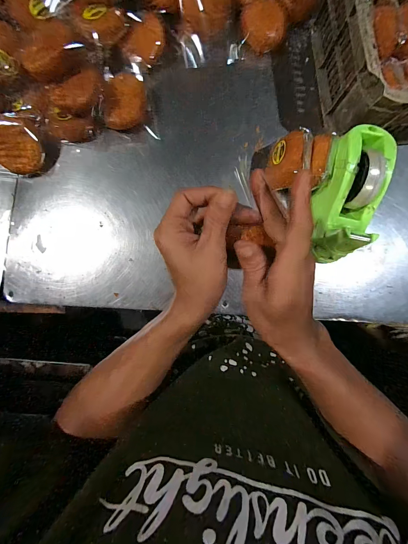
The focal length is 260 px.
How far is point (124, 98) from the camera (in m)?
0.462
